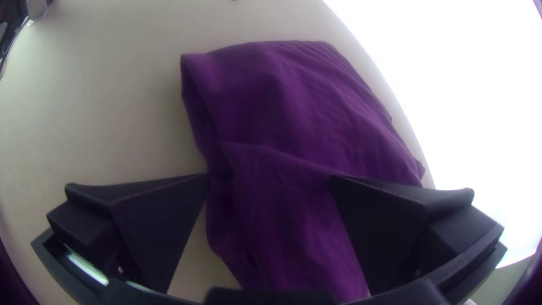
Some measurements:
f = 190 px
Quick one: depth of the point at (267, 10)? Approximately 11.2 in.
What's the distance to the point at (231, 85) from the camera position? The point at (231, 85) sits about 4.9 in away.
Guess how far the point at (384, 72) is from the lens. 14.9 in or so.
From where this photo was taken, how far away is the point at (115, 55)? Approximately 6.1 in.
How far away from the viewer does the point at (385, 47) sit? 14.1 in, roughly.
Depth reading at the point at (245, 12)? Approximately 10.3 in.
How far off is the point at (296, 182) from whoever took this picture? Somewhere near 4.0 in.
